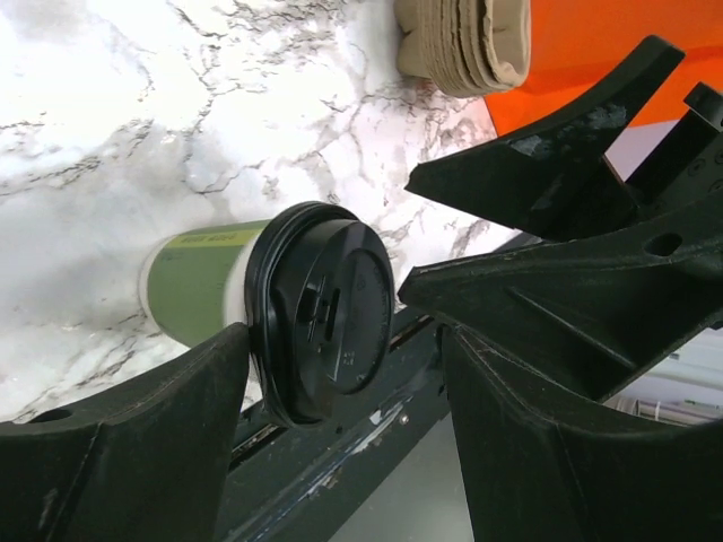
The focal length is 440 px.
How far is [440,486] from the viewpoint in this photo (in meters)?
0.54

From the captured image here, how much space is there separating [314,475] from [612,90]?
334 millimetres

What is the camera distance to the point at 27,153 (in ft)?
0.64

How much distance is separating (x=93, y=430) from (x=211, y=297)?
0.12 meters

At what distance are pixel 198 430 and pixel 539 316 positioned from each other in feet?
0.37

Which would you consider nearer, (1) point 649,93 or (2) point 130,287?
(1) point 649,93

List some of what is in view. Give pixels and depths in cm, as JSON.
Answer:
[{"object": "black lid", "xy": [322, 322], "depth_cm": 15.9}]

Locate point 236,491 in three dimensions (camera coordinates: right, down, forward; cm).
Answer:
(-8.9, 15.0, 30.6)

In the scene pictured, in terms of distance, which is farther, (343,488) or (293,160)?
(343,488)

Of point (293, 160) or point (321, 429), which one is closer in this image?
point (293, 160)

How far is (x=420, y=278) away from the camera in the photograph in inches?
5.94

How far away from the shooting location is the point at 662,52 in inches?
6.87

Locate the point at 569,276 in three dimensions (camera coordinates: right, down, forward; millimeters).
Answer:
(65, 0, 140)

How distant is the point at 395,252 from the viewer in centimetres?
42.1

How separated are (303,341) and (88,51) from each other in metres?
0.18

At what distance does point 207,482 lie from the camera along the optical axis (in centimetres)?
10.9

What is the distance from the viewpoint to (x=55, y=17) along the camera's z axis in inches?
7.80

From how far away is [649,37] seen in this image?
186 mm
